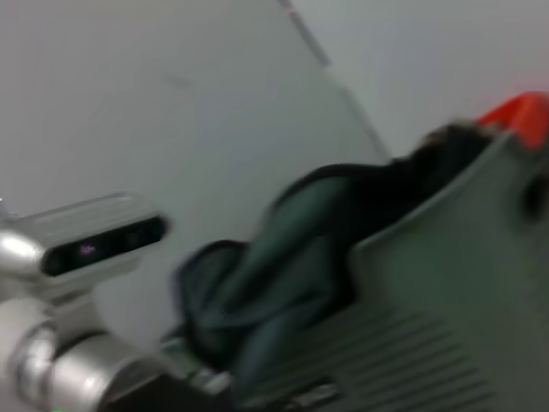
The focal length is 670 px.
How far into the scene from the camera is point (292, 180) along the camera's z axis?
798 millimetres

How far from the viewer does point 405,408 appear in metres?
0.477

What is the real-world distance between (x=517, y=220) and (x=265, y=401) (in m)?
0.241

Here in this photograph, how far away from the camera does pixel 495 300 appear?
1.443 ft

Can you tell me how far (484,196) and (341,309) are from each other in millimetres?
123

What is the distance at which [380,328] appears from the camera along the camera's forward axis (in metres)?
0.457

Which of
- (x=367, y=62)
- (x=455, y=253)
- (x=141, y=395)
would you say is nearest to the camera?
(x=141, y=395)

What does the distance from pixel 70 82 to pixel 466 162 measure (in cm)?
46.4

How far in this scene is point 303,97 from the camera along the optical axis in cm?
80.4

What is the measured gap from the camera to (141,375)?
0.377 meters

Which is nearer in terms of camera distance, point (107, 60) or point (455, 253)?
point (455, 253)

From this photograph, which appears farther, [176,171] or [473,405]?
[176,171]

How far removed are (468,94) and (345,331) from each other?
0.917 feet

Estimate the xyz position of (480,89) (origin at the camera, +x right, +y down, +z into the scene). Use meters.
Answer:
(0.187, -0.106, 0.606)

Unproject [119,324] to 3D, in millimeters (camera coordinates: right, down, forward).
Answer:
(-168, 129, 742)

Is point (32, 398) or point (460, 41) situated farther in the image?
point (460, 41)

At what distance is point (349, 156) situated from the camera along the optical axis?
82.0 cm

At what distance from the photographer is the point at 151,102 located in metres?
0.763

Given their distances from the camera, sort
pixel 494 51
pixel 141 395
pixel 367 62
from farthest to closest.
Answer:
pixel 367 62, pixel 494 51, pixel 141 395

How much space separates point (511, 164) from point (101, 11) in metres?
0.498

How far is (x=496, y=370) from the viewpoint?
0.445 metres

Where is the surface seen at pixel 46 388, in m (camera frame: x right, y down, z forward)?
(-0.130, 0.104, 0.392)

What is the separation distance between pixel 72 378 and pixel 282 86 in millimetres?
496
